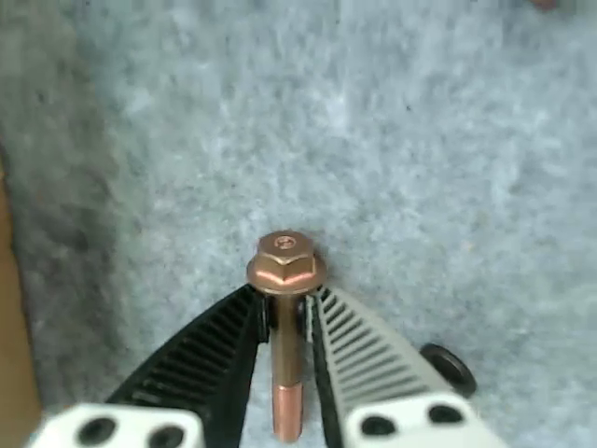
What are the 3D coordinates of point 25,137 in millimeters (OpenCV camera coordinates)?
(-68, -22, 105)

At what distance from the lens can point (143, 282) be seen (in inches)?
4.78

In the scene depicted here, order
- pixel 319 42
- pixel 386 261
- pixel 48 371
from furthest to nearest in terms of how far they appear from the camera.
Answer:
pixel 48 371
pixel 386 261
pixel 319 42

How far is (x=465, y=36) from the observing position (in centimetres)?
9.2

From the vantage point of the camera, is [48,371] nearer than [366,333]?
No

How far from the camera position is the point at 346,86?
0.097 metres

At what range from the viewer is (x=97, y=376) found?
0.450ft

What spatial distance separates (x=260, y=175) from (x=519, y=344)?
0.091 meters

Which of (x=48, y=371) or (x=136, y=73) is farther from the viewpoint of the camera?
(x=48, y=371)

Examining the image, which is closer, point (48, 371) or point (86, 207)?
point (86, 207)

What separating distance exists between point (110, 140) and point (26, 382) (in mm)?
82

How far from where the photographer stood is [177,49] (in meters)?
0.095

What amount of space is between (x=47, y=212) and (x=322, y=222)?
0.074 m

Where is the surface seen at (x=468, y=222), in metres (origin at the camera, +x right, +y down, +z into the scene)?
(0.044, -0.001, 0.110)

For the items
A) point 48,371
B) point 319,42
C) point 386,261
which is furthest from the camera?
point 48,371

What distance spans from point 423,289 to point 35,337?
0.390 feet

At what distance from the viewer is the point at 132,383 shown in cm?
8.5

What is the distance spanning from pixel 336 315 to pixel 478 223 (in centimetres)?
4.4

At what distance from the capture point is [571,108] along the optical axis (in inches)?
3.84

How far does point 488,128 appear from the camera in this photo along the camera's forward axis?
0.328 feet

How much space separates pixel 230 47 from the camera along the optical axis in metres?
0.095

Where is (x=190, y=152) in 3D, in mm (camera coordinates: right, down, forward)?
(-27, -18, 105)

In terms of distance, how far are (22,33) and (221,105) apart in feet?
0.154
